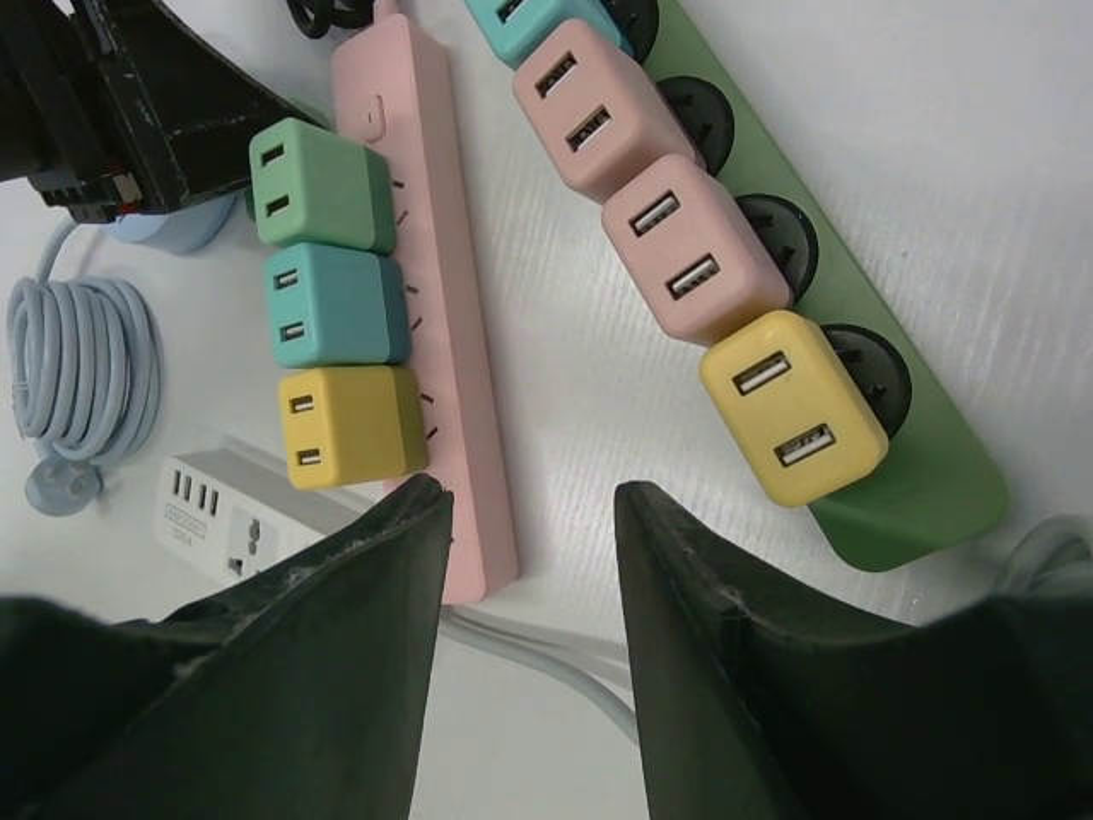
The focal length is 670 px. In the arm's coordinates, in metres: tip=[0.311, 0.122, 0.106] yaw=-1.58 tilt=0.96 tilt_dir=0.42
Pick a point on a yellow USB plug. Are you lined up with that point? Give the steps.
Yellow USB plug: at (810, 436)
Going straight down, the gripper lands at: (675, 452)
Offset right in the picture ≈ 0.055 m
Offset up in the picture ≈ 0.013 m
Picture right, in the arm's axes = (cos(yaw), sin(yaw)) = (cos(-1.58), sin(-1.58)) = (-0.009, -1.000)
Picture up, in the arm's axes = (-sin(yaw), cos(yaw)) = (1.000, -0.009)
Move = offset right * picture right + offset up * picture up = 0.055 * (-0.009, -1.000) + 0.013 * (1.000, -0.009) = (0.013, -0.055) m
Target = tip + move = (0.311, 0.122) + (0.013, -0.055) = (0.324, 0.067) m
Length of the move = sqrt(0.013^2 + (-0.055)^2) = 0.057 m
Lined up (within 0.02 m)? 0.057 >= 0.02, so no
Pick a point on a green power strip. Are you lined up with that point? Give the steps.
Green power strip: at (935, 494)
Going straight down, the gripper lands at: (675, 452)
Offset right in the picture ≈ 0.079 m
Offset up in the picture ≈ -0.003 m
Picture right, in the arm's axes = (cos(yaw), sin(yaw)) = (cos(-1.58), sin(-1.58)) = (-0.009, -1.000)
Picture up, in the arm's axes = (-sin(yaw), cos(yaw)) = (1.000, -0.009)
Move = offset right * picture right + offset up * picture up = 0.079 * (-0.009, -1.000) + (-0.003) * (1.000, -0.009) = (-0.004, -0.079) m
Target = tip + move = (0.311, 0.122) + (-0.004, -0.079) = (0.307, 0.043) m
Length of the move = sqrt((-0.004)^2 + (-0.079)^2) = 0.079 m
Lined up (within 0.02 m)? 0.079 >= 0.02, so no
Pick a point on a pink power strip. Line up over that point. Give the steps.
Pink power strip: at (393, 77)
Going straight down, the gripper lands at: (675, 452)
Offset right in the picture ≈ -0.105 m
Offset up in the picture ≈ 0.142 m
Picture right, in the arm's axes = (cos(yaw), sin(yaw)) = (cos(-1.58), sin(-1.58)) = (-0.009, -1.000)
Picture up, in the arm's axes = (-sin(yaw), cos(yaw)) = (1.000, -0.009)
Move = offset right * picture right + offset up * picture up = -0.105 * (-0.009, -1.000) + 0.142 * (1.000, -0.009) = (0.143, 0.104) m
Target = tip + move = (0.311, 0.122) + (0.143, 0.104) = (0.454, 0.226) m
Length of the move = sqrt(0.143^2 + 0.104^2) = 0.177 m
Lined up before moving (within 0.02 m)? 0.177 >= 0.02, so no
